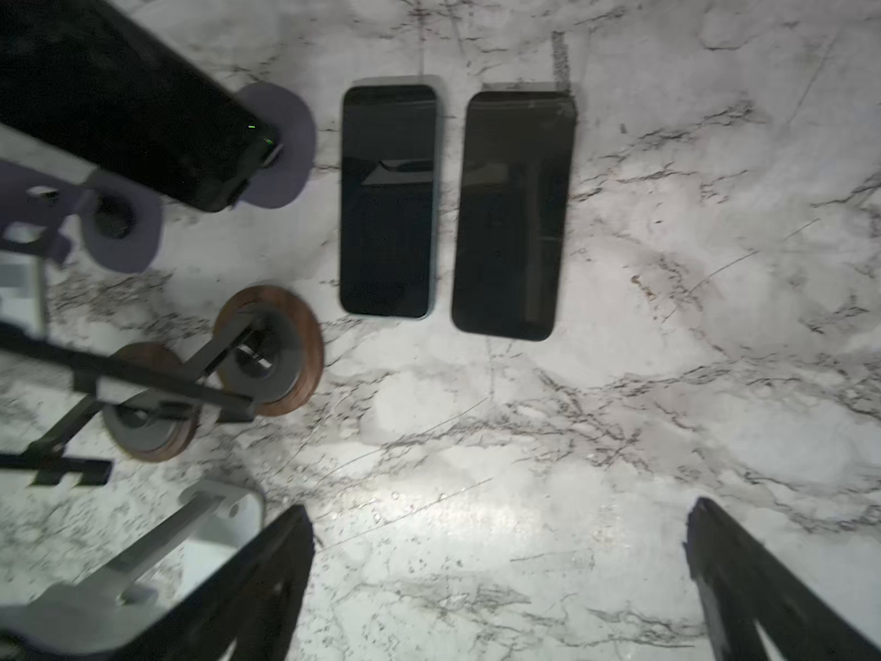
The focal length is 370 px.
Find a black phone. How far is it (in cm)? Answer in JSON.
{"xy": [77, 79], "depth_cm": 16.4}
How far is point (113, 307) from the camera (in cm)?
30.8
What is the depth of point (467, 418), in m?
0.262
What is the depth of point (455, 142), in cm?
25.1
